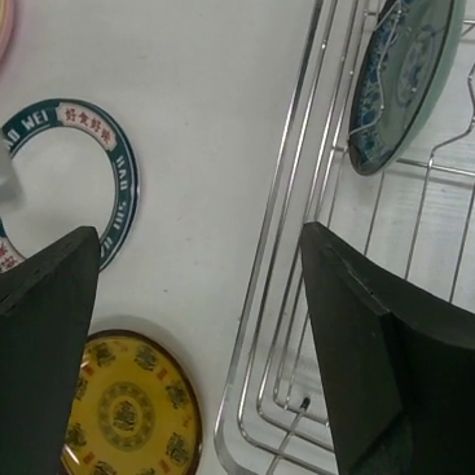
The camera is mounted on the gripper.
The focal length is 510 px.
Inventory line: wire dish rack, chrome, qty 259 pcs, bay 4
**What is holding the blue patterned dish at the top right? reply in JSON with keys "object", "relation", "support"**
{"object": "blue patterned dish", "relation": "in", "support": "wire rack"}

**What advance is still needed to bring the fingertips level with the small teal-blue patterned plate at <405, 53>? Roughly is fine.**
176 millimetres

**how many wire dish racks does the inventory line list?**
The inventory line lists 259 pcs.

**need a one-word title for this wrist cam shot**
Dishes

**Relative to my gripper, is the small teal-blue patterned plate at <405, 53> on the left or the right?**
right

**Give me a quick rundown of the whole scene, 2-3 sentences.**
A view down onto a white surface, with a metal wire rack on the right holding a patterned dish. On the left are a white plate with a green lettered rim, a yellow patterned plate below it, and the edge of something pink in the top corner. Two dark gripper fingers come in from the lower left and lower right.

